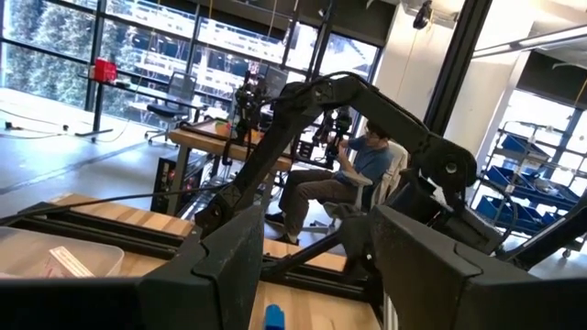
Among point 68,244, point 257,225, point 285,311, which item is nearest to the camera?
point 257,225

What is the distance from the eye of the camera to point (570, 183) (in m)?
4.12

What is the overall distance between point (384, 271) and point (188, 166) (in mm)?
2098

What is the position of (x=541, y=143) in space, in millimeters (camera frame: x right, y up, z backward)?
(3479, 346, -4149)

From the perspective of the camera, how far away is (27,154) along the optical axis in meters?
2.97

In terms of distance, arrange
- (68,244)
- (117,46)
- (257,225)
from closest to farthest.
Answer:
(257,225) → (68,244) → (117,46)

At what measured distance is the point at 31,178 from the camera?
2.55 meters

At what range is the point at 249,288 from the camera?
8.3 cm

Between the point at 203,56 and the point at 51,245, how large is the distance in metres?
4.36

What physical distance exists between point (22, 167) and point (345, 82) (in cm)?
341.3

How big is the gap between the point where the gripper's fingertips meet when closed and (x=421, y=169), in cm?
33.6

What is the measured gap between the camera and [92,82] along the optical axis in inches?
171.70

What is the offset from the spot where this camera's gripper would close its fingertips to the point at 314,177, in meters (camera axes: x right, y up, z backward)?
(0.137, -0.055, -2.222)

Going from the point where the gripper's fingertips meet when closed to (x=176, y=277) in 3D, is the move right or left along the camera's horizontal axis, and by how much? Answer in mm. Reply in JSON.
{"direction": "left", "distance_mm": 33}

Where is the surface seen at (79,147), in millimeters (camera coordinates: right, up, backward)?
(-2590, 249, -3527)

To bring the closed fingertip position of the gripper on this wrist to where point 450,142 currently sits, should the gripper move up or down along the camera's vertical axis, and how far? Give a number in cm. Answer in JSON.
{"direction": "up", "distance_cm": 5.2}

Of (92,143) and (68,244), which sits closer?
(68,244)

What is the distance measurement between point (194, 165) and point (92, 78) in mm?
2729

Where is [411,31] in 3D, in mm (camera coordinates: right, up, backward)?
(1670, 1962, -4245)

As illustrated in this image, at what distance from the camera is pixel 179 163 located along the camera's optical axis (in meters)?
1.87

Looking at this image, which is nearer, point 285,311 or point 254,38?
point 285,311

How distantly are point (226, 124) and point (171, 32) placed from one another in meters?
2.81

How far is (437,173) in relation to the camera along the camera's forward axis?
1.271ft

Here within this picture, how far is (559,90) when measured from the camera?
4.15m

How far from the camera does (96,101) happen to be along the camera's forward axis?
426.3 centimetres

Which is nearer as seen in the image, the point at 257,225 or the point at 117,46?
the point at 257,225

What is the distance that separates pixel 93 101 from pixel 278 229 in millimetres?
3823
